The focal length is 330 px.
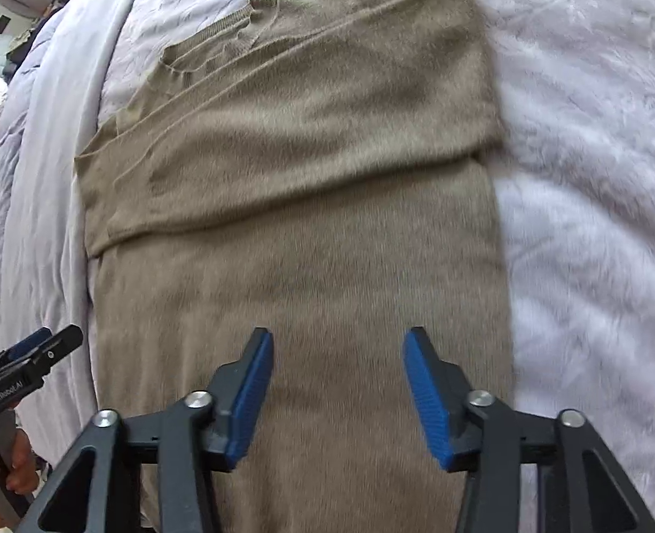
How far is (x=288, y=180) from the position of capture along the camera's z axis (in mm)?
212

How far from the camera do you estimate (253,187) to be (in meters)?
0.22

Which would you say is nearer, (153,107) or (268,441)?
(268,441)

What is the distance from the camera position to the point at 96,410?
30.4cm

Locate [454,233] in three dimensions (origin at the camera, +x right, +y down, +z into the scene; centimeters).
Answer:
(7.4, -1.9, 18.1)

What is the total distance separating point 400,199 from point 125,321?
288 millimetres

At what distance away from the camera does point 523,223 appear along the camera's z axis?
164mm

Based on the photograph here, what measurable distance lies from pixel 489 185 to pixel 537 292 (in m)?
0.07

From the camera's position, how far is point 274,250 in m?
0.22

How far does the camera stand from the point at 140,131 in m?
0.31

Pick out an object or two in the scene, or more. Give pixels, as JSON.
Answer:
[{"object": "lilac bedspread", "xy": [640, 156]}]

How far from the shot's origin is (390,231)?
19.7 cm

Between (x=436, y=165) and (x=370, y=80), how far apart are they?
76 mm

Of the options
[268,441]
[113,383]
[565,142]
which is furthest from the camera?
[113,383]

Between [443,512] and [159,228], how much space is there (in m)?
0.31

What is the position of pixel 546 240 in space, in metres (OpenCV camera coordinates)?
(0.125, -0.013, 0.157)

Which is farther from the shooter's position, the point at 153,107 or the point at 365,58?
the point at 153,107

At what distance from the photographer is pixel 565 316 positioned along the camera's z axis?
0.15 metres
